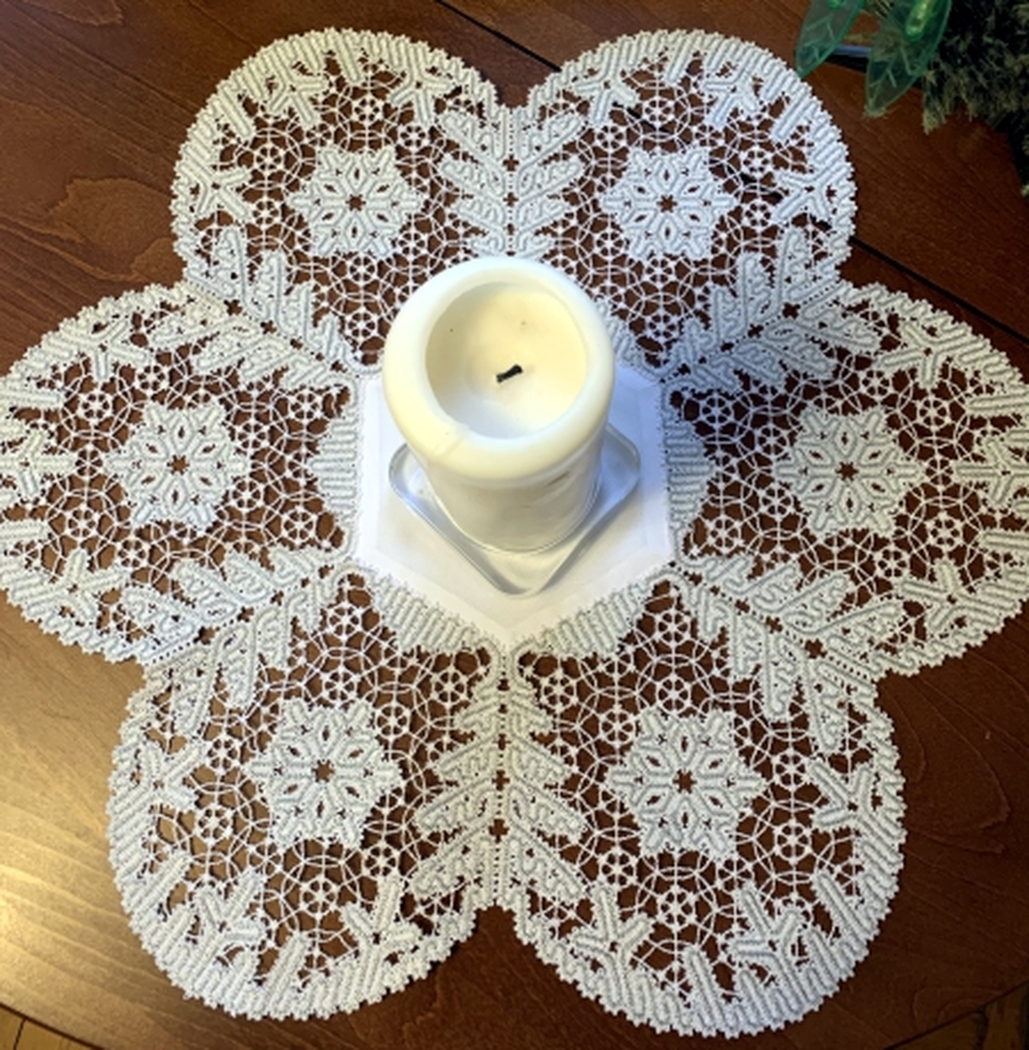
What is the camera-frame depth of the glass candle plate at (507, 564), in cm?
60.2
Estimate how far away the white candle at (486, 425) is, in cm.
47.2
